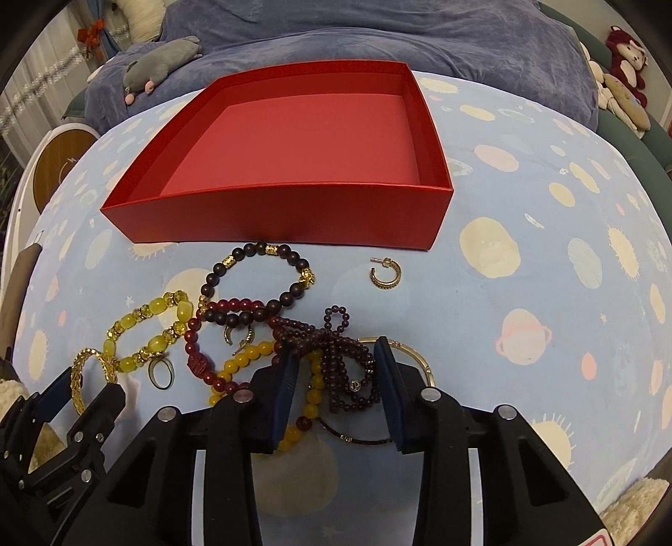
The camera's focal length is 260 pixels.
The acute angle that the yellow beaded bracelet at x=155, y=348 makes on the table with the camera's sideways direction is 24°.
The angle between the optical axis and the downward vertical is 29°.
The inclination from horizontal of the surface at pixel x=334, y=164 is 1°.
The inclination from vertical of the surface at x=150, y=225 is 1°.
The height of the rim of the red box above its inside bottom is 49 mm.
